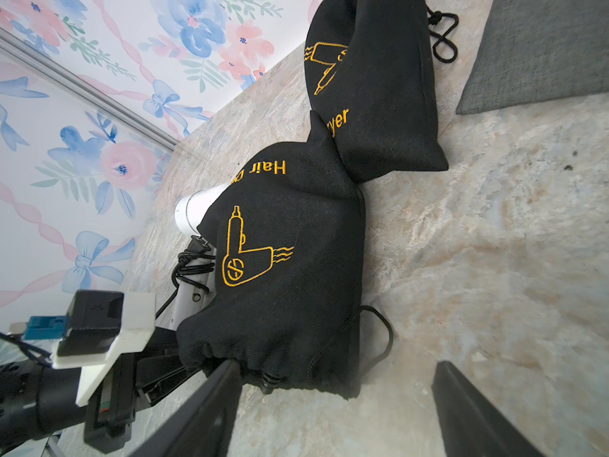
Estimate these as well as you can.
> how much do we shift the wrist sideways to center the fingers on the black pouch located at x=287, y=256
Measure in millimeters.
left 49mm
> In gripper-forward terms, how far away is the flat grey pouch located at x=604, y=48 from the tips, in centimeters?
17.0cm
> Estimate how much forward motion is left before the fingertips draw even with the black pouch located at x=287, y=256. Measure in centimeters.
13.1cm
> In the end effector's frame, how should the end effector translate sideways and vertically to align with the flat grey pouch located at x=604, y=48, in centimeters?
right 19.9cm / up 11.5cm
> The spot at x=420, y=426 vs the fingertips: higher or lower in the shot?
lower
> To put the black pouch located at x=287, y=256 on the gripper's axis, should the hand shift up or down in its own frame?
down
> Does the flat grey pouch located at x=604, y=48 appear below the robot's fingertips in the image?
no
